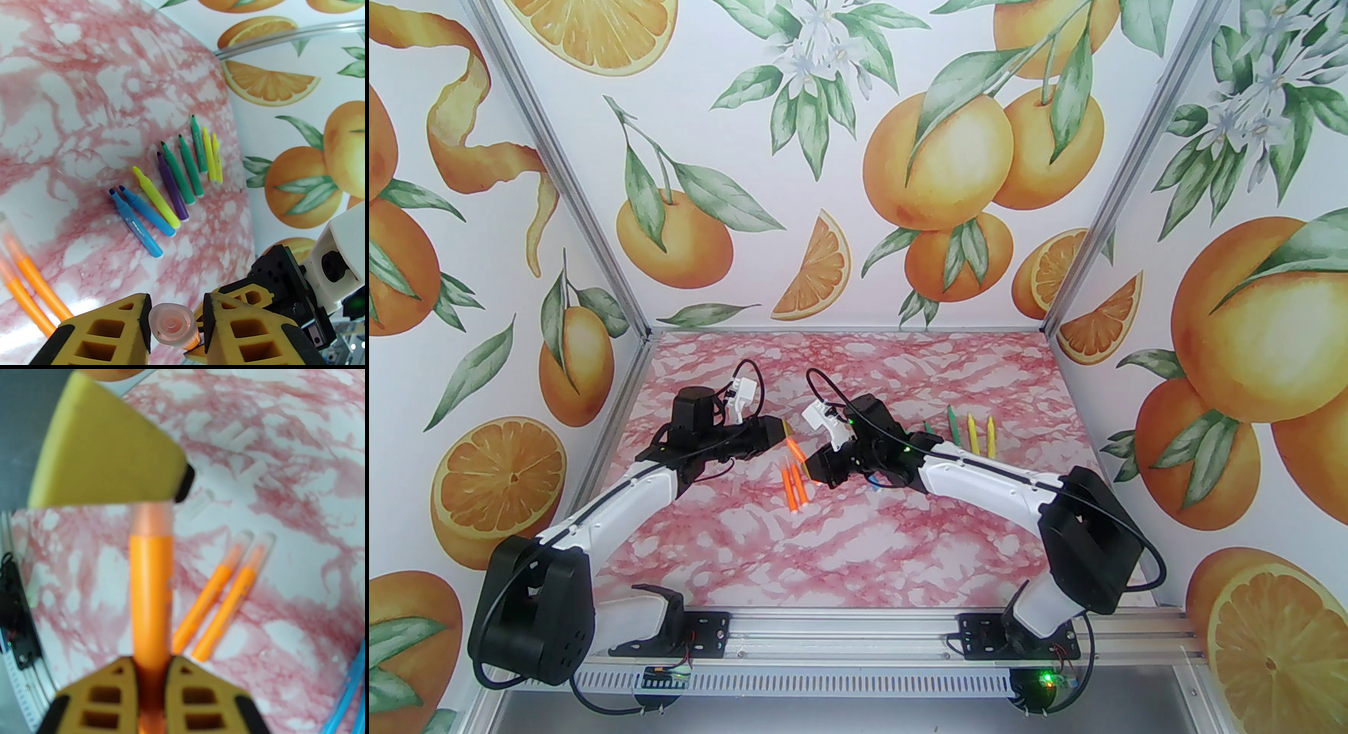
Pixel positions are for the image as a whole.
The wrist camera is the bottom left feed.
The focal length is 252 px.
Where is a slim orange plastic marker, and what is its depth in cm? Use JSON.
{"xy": [150, 586], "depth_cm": 7.9}
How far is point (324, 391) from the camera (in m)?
0.22
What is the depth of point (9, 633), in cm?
34.4
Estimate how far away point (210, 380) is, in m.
0.33
